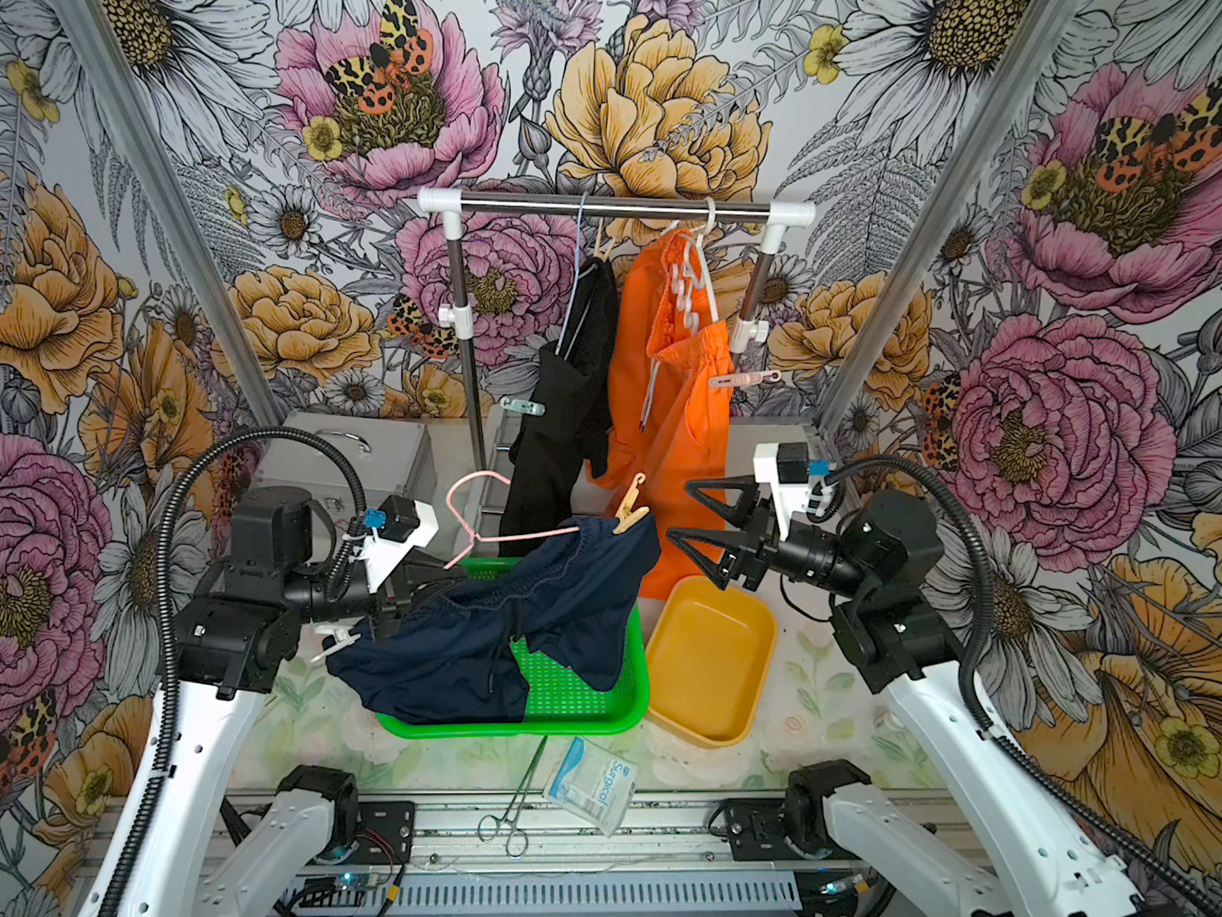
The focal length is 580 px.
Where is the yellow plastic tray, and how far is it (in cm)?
(712, 643), 93.0 cm
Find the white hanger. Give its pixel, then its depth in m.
(700, 234), 0.714 m
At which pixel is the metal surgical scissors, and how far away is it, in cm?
(516, 843), 74.8 cm
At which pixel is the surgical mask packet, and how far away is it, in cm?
(594, 784), 78.9 cm
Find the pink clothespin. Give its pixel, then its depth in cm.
(718, 380), 67.4 cm
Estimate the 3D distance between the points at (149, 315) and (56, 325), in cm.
18.6
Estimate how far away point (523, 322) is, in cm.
108.8
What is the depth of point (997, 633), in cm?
83.4
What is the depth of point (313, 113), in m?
0.824
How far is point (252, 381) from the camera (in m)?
1.153
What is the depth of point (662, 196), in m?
0.913
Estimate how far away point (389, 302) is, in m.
1.054
